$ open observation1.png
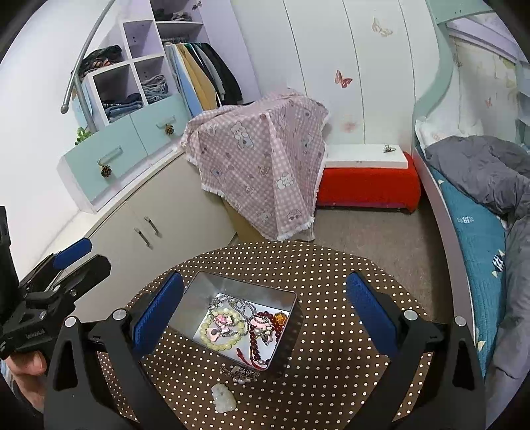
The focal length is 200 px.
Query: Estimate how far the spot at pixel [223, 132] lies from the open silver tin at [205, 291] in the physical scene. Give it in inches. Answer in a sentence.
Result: A straight line from the open silver tin at [205, 291] to the spot at pixel [223, 132] would be 30.7 inches long.
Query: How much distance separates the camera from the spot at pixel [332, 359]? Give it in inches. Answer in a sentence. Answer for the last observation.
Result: The picture puts the spot at pixel [332, 359] at a depth of 7.4 inches.
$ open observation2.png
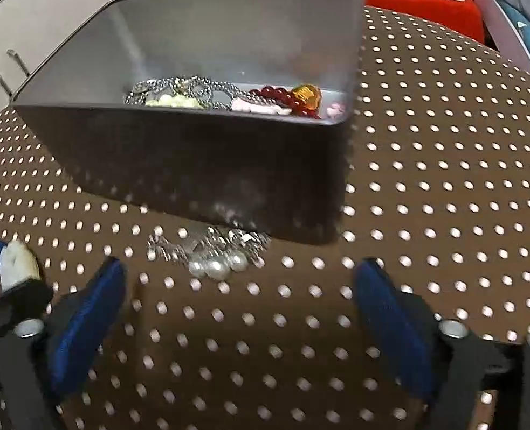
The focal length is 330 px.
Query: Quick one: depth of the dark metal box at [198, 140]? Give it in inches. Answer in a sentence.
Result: The distance between the lens and the dark metal box at [198, 140] is 3.7 inches.
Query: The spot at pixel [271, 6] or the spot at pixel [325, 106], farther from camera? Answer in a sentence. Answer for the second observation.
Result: Of the two, the spot at pixel [271, 6] and the spot at pixel [325, 106], the farther is the spot at pixel [325, 106].
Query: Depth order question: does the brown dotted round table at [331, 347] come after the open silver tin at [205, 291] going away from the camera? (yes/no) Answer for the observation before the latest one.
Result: no
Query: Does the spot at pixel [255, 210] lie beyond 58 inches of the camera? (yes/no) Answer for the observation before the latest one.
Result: no
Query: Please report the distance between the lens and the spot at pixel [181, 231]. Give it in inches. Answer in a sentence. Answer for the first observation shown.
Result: Measured from the camera, the spot at pixel [181, 231] is 37.8 inches away.
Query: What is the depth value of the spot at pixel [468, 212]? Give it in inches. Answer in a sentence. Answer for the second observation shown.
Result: The distance from the camera to the spot at pixel [468, 212] comes out to 5.2 inches.
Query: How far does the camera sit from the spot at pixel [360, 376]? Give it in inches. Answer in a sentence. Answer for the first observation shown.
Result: Along the camera's viewing axis, the spot at pixel [360, 376] is 6.2 inches out.
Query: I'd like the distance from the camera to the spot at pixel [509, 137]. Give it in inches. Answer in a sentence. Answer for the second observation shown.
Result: The spot at pixel [509, 137] appears at a camera distance of 5.8 inches.
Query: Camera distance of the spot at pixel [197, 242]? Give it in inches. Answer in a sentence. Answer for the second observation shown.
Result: Measured from the camera, the spot at pixel [197, 242] is 5.5 inches away.
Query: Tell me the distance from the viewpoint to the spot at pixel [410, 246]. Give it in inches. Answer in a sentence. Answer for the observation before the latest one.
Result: The z-distance from the camera to the spot at pixel [410, 246] is 38.6 inches.
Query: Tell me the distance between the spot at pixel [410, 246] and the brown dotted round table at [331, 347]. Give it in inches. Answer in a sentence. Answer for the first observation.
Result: A straight line from the spot at pixel [410, 246] to the brown dotted round table at [331, 347] would be 43.7 inches long.
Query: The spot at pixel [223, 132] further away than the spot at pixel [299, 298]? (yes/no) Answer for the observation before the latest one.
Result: yes
